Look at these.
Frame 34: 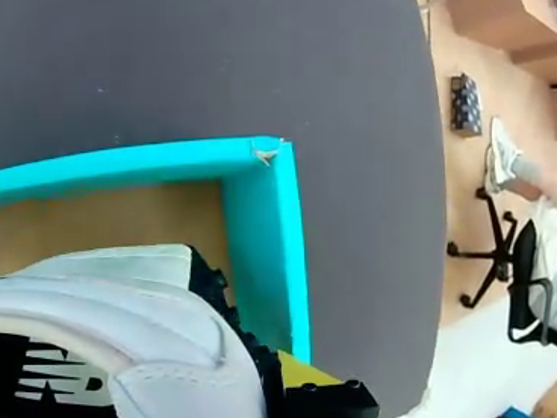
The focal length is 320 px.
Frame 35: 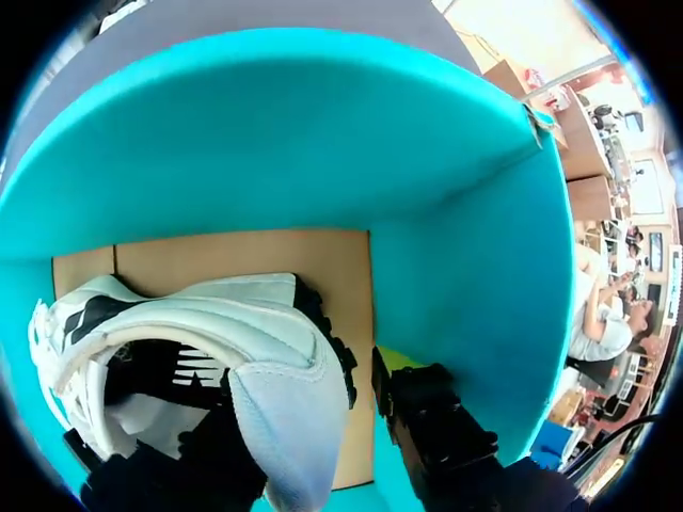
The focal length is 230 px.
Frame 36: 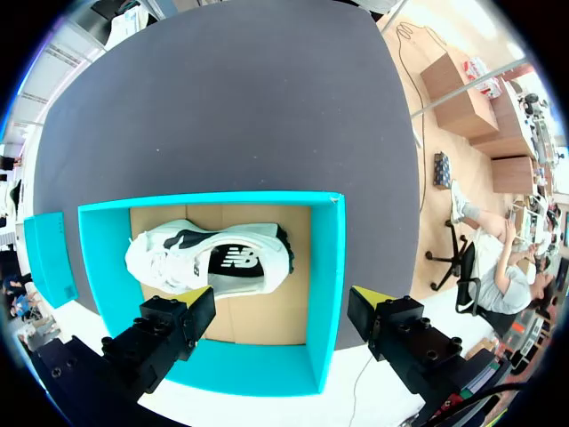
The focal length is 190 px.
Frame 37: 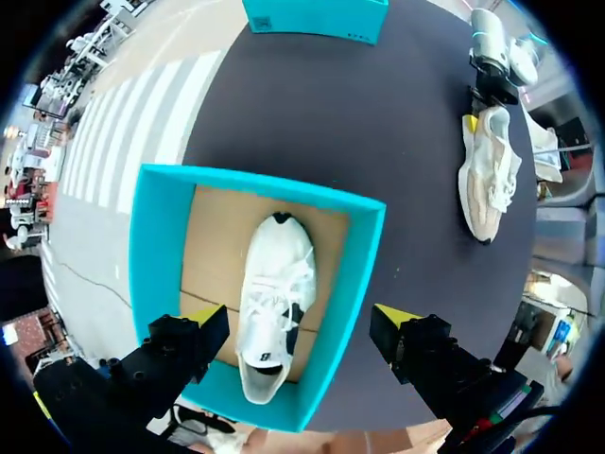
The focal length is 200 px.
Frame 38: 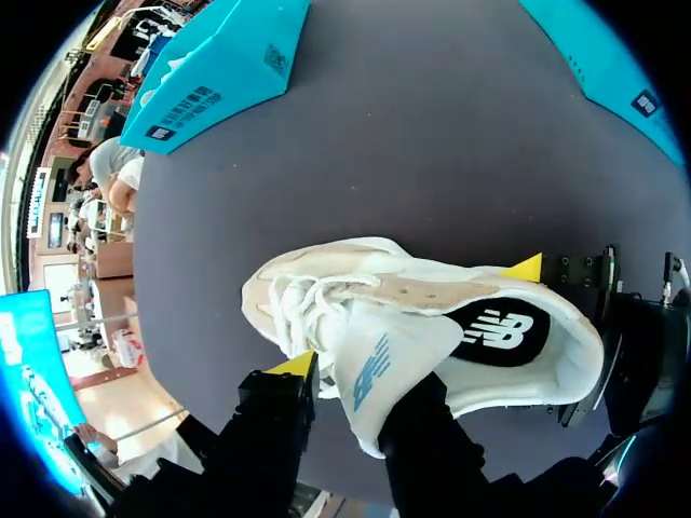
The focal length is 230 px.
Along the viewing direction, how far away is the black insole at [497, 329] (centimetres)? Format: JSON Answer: {"value_cm": 13.8}
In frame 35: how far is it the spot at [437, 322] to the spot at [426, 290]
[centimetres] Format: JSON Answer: {"value_cm": 1.6}
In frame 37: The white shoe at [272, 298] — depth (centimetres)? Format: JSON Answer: {"value_cm": 24.0}
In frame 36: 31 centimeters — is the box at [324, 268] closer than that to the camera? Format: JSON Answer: {"value": true}
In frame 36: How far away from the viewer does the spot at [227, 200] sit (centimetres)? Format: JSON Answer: {"value_cm": 16.5}
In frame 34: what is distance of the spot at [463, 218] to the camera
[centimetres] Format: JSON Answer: {"value_cm": 135.1}
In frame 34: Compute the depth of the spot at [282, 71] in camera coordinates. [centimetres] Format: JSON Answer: {"value_cm": 25.1}
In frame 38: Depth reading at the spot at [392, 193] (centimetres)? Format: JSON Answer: {"value_cm": 20.0}
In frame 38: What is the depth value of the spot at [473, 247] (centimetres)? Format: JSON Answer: {"value_cm": 17.6}
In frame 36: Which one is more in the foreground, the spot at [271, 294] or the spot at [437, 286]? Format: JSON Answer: {"value": "spot at [271, 294]"}
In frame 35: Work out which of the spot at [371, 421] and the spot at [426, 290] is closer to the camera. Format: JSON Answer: {"value": "spot at [426, 290]"}
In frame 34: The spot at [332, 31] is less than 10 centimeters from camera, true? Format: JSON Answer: {"value": false}
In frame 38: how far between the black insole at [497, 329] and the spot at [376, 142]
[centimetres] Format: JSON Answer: {"value_cm": 19.8}
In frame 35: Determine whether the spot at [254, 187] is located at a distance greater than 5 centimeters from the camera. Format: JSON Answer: {"value": true}
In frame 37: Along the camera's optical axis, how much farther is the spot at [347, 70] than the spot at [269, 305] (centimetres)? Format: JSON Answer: {"value_cm": 5.9}
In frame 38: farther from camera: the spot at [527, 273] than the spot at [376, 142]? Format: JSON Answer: {"value": false}
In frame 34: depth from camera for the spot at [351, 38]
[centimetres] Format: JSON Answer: {"value_cm": 27.0}
